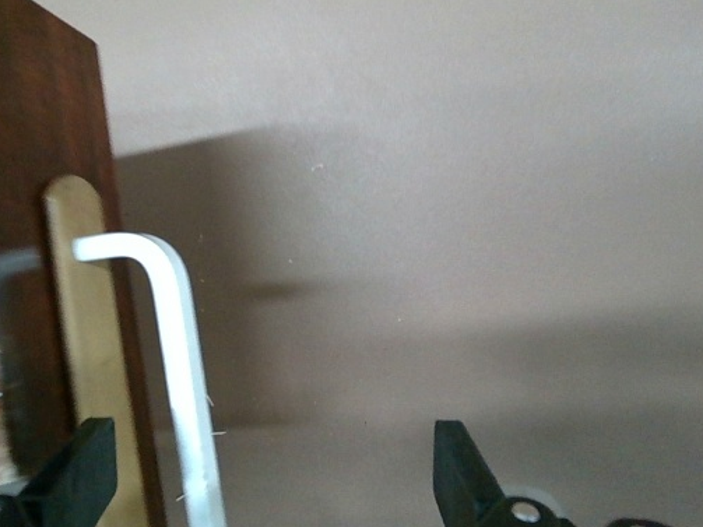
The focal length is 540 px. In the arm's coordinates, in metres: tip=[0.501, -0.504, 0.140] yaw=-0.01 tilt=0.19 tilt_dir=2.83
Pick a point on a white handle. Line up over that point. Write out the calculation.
White handle: at (186, 406)
Going straight down, the gripper lands at: (338, 327)
Offset right in the image ~ -0.023 m
Offset up in the image ~ 0.011 m, after correcting for the viewing angle (in raw pixels, the point is below the landing spot)
Image right, in the arm's axes = (cos(yaw), sin(yaw)) = (cos(-0.01), sin(-0.01)) = (1.000, -0.010)
Image up, in the arm's axes = (-sin(yaw), cos(yaw)) = (0.010, 1.000)
Move = offset right * image right + offset up * image up = -0.023 * (1.000, -0.010) + 0.011 * (0.010, 1.000) = (-0.023, 0.011) m
New position = tip + move = (0.501, -0.504) + (-0.023, 0.011) = (0.478, -0.493) m
Length of the move = sqrt((-0.023)**2 + 0.011**2) = 0.025 m
Lined up before the move (within 0.02 m)? 0.025 >= 0.02, so no
